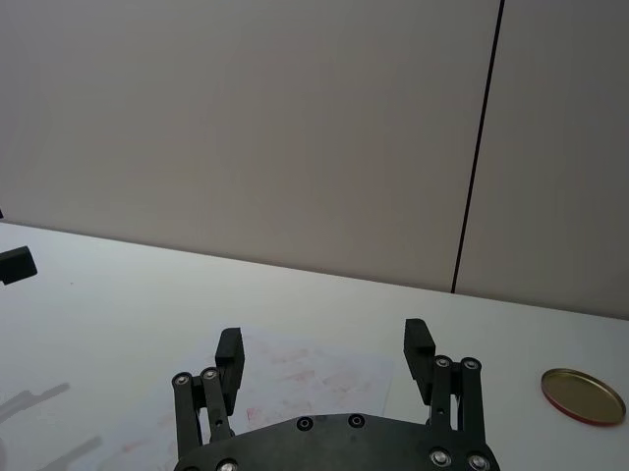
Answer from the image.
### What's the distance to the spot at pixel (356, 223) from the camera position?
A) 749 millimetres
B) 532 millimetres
B

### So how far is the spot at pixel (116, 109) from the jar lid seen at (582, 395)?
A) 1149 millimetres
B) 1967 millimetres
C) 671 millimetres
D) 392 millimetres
C

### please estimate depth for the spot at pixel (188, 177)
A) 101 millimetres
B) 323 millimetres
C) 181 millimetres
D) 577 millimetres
D

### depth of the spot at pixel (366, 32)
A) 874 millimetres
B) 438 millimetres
B

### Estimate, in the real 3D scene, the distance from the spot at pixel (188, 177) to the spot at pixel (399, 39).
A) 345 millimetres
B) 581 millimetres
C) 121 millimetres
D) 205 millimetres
A

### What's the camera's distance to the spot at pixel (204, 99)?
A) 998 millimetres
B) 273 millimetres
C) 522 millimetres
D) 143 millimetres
C

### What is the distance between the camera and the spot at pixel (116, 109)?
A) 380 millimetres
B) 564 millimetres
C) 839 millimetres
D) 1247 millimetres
B

